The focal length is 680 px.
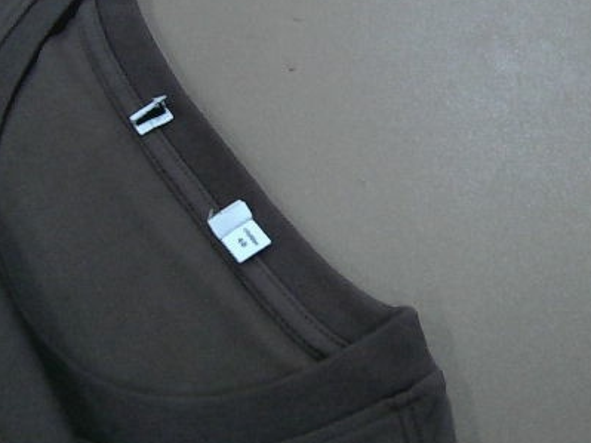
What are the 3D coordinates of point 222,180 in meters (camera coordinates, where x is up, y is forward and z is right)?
(0.014, 0.230, -0.024)

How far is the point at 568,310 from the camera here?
0.650ft

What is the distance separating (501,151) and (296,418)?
105 millimetres

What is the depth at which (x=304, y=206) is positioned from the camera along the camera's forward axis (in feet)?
0.73

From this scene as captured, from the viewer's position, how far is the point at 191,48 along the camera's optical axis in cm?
25.1

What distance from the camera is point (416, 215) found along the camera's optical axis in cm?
21.6

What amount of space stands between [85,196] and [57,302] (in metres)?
0.04

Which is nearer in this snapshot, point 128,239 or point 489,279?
point 489,279

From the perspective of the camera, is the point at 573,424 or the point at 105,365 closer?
the point at 573,424

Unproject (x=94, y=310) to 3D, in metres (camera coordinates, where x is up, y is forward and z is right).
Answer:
(-0.028, 0.222, -0.063)

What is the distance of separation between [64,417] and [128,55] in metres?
0.13

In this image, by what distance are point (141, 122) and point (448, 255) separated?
0.12m

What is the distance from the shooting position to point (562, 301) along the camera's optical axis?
19.9 cm

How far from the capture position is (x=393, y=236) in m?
0.21

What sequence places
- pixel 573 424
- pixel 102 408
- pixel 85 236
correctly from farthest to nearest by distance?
1. pixel 85 236
2. pixel 102 408
3. pixel 573 424

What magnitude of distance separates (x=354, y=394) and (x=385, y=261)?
41mm

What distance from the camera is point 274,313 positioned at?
21.1 cm

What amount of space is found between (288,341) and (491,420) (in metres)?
0.06

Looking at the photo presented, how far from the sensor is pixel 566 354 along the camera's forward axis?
0.19 metres

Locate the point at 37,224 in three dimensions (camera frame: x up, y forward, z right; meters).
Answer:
(-0.001, 0.236, -0.087)

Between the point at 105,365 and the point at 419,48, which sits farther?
the point at 419,48

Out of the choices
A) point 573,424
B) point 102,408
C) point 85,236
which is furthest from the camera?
point 85,236

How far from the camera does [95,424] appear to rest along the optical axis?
210 mm
